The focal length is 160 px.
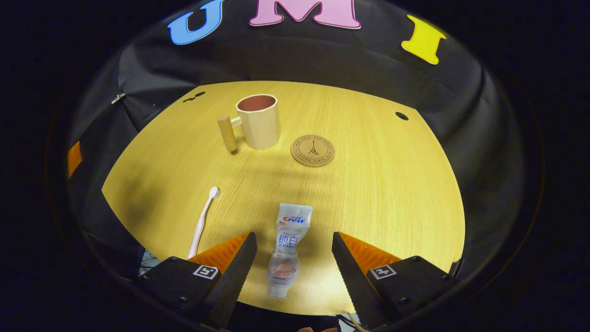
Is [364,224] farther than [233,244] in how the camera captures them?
Yes

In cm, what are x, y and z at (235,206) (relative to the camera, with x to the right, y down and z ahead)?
(-9.8, 7.6, 23.3)

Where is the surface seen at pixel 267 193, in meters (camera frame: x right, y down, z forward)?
(-0.046, 0.052, 0.249)

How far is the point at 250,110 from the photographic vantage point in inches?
11.13

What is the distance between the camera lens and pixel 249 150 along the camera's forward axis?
0.315 metres

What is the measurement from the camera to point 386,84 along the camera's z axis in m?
0.435

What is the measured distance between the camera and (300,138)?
332 mm

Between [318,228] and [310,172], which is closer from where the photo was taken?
[318,228]

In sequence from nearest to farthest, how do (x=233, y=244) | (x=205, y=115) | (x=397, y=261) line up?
(x=397, y=261)
(x=233, y=244)
(x=205, y=115)

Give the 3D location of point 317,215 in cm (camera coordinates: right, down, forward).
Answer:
(3.4, 8.5, 22.2)

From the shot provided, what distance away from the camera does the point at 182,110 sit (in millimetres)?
474

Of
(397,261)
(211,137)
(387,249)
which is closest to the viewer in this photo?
(397,261)

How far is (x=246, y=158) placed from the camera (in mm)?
300

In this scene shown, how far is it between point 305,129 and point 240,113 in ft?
0.535

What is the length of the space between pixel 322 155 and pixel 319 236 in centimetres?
17.2

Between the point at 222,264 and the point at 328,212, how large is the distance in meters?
0.180

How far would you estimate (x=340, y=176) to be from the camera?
26.9cm

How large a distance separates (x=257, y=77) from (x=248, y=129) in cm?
46.5

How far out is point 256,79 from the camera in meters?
0.569

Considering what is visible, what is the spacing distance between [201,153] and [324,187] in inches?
11.18

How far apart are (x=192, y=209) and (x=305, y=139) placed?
0.924 ft

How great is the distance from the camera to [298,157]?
0.976ft

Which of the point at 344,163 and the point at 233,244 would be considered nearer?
the point at 233,244
